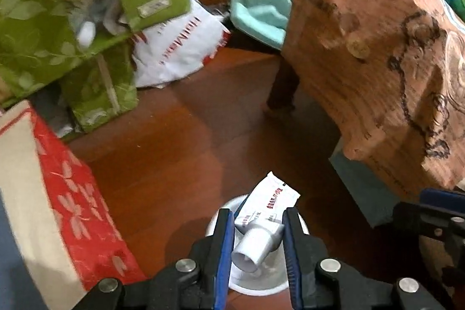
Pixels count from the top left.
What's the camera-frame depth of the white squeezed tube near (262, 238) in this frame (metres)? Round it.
The white squeezed tube near (262, 238) sits about 0.11 metres away.
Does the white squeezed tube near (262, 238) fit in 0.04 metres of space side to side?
Yep.
